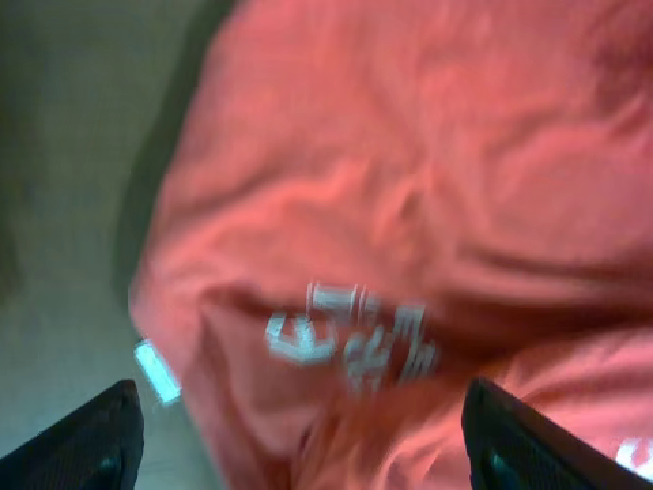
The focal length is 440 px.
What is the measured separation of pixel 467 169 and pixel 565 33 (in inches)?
3.68

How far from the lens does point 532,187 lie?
254 mm

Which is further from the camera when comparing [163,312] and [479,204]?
[479,204]

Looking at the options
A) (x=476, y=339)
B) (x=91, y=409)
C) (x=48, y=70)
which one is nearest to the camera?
(x=91, y=409)

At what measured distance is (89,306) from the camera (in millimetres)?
224

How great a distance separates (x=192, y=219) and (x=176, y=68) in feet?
0.26

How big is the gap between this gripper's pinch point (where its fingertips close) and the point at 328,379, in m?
0.15

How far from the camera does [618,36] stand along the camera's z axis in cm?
25.4

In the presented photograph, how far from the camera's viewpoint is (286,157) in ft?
0.74

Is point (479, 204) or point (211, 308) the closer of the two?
point (211, 308)

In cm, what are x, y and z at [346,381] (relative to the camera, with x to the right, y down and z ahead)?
(1.0, 7.4, 24.0)

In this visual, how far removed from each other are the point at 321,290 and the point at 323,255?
1.9cm

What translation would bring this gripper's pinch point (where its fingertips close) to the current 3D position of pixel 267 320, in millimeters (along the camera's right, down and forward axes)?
(-26, 6, 138)

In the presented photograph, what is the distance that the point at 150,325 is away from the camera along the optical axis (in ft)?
0.72

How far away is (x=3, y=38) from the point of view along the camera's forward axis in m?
0.21

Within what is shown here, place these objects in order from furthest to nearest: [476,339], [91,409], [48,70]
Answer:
1. [476,339]
2. [48,70]
3. [91,409]

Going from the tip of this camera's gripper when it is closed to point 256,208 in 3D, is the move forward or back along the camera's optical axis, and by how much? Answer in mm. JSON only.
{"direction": "forward", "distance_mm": 130}

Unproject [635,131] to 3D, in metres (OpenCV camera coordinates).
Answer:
(0.178, -0.066, 0.261)

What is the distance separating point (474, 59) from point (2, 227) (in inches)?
10.30

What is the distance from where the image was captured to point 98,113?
0.710ft

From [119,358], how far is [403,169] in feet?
0.60

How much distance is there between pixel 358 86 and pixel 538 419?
0.638 feet

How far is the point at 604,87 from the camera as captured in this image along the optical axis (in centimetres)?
25.6

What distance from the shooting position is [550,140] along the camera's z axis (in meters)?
0.25

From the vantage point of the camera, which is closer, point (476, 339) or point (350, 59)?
point (350, 59)

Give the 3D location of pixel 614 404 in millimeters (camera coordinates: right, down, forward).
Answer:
(169, 94, 264)

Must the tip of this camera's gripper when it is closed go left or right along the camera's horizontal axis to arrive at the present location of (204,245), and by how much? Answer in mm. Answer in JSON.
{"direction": "left", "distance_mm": 55}
